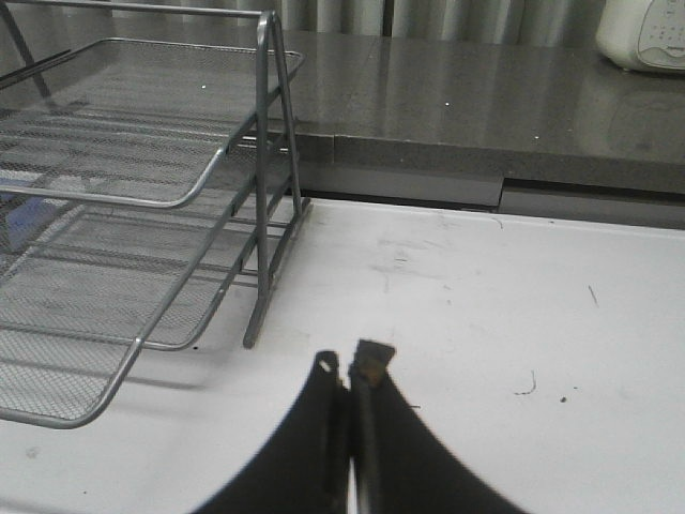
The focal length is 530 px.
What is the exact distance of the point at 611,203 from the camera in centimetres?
67.5

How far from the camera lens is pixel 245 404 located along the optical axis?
43.0 centimetres

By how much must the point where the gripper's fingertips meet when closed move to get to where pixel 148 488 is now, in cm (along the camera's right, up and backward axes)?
(-13.5, -13.6, -25.0)

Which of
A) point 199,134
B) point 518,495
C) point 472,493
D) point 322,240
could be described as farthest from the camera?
point 322,240

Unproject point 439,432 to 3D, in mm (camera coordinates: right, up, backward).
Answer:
(78, -146, -413)

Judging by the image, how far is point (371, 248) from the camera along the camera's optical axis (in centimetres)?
62.6

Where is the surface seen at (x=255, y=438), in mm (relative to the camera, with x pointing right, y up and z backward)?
(-64, -148, -404)

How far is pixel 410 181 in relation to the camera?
0.69 m

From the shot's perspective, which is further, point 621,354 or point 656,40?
point 656,40

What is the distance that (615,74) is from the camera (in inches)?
37.43

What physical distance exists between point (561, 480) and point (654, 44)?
821mm

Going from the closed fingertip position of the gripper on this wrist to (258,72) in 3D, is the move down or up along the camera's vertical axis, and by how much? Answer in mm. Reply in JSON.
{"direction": "up", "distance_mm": 177}

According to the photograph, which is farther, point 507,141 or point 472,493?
point 507,141

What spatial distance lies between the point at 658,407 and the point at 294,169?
1.383ft

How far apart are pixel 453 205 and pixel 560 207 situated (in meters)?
0.14

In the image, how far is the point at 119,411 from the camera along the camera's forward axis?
0.42 metres

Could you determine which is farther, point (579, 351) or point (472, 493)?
point (579, 351)

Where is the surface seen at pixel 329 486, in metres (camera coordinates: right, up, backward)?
(-0.001, -0.031, -0.067)

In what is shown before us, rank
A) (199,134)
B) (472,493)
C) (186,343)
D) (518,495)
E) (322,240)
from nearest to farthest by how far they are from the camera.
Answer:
1. (472,493)
2. (518,495)
3. (186,343)
4. (199,134)
5. (322,240)

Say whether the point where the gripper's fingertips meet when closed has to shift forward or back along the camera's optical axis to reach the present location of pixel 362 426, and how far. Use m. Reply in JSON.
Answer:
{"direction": "back", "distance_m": 0.033}

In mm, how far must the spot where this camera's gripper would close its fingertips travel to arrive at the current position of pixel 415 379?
357

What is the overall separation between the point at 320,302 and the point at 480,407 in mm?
187

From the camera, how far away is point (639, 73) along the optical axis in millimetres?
963

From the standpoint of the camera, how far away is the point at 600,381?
46.1cm

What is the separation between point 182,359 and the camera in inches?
18.48

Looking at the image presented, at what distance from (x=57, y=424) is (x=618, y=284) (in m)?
0.55

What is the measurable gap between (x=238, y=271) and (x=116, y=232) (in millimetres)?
224
